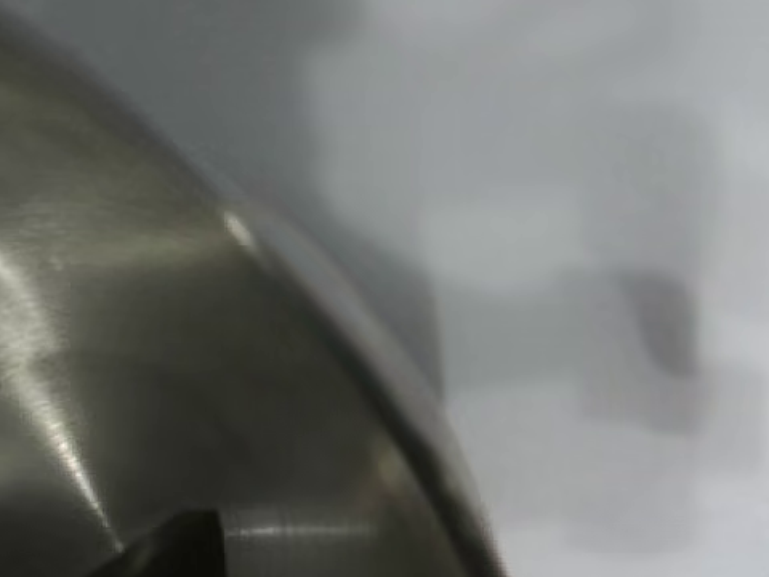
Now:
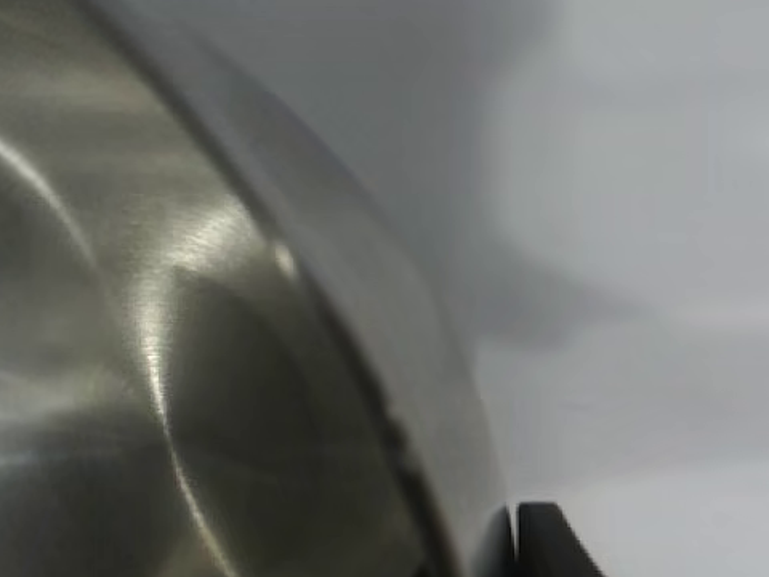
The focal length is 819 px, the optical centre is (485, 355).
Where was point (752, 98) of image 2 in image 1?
[460, 27]
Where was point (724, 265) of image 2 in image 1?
[441, 222]
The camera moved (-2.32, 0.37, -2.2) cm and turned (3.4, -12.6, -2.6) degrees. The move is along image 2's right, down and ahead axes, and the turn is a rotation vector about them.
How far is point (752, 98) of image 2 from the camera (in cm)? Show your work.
In image 1: (460, 27)
Lens distortion: small
Corrected for the turn = (460, 27) rotated by (-3.4, 12.6, 2.6) degrees = (654, 80)
Shift in x = 654 - 752 = -98 px
Pixels from centre = 654 - 485 = 169 px
Depth = (focal length · move right - pixels from centre · move ahead) / shift = (819 · (-2.32) - 169 · (-2.2)) / (-98) = (-1900.08 - (-371.8)) / (-98) = -1528.28 / (-98) = 15.6 cm
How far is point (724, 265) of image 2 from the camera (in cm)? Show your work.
In image 1: (441, 222)
Lens distortion: small
Corrected for the turn = (441, 222) rotated by (-3.4, 12.6, 2.6) degrees = (627, 272)
Shift in x = 627 - 724 = -97 px
Pixels from centre = 627 - 485 = 142 px
Depth = (focal length · move right - pixels from centre · move ahead) / shift = (819 · (-2.32) - 142 · (-2.2)) / (-97) = (-1900.08 - (-312.4)) / (-97) = -1587.68 / (-97) = 16.4 cm
